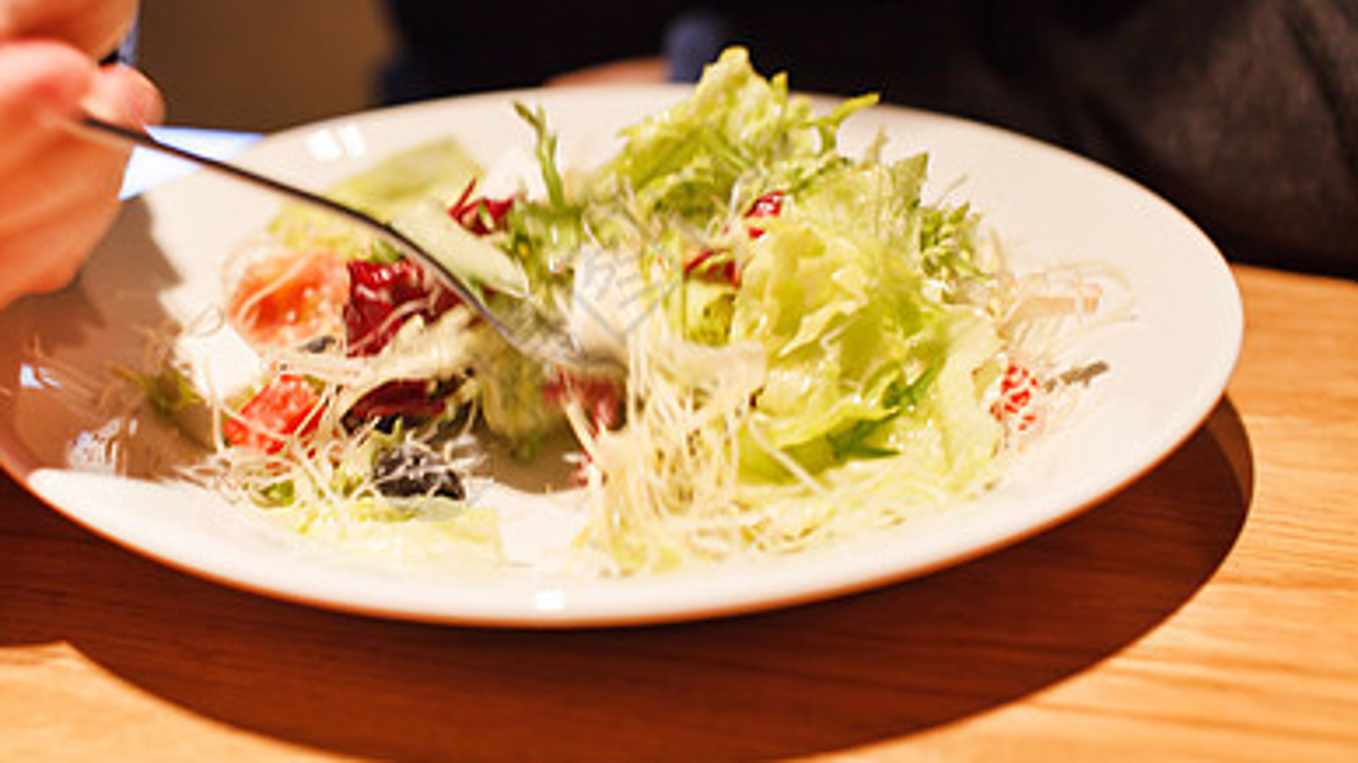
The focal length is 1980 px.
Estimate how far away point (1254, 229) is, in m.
0.497
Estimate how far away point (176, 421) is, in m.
0.419
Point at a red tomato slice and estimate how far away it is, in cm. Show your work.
Position in the image: (292, 299)
Edges: (232, 320), (348, 278)
Size in pixels = sqrt((348 - 232)^2 + (320 - 278)^2) = 123 px
Actual size: about 2.8 cm
Distance from the camera = focal length * actual size / size in pixels = 1980 * 2.8 / 123 = 45.1 cm
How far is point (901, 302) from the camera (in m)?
0.406
